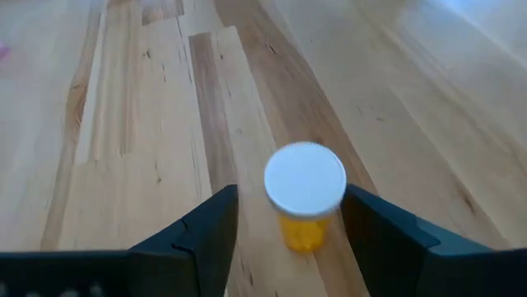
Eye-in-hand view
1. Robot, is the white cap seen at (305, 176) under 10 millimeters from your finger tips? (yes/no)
no
